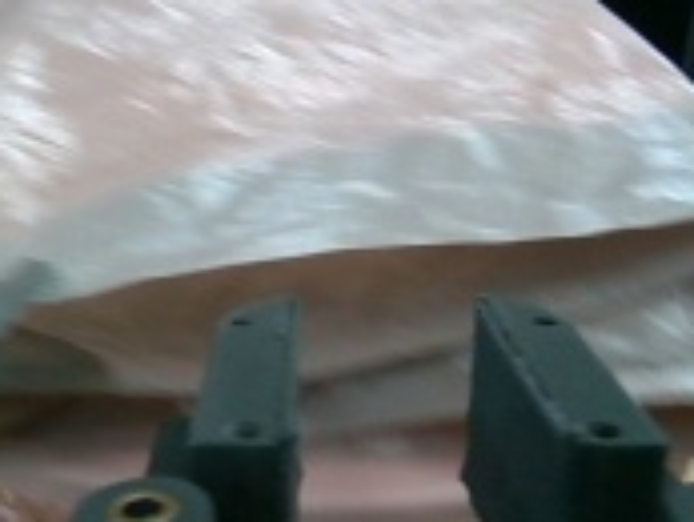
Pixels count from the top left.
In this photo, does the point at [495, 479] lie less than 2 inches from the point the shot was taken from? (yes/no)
No
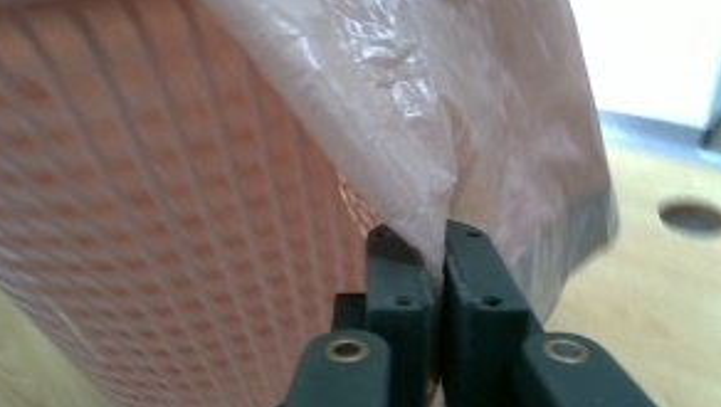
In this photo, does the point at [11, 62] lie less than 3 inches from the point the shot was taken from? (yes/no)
No
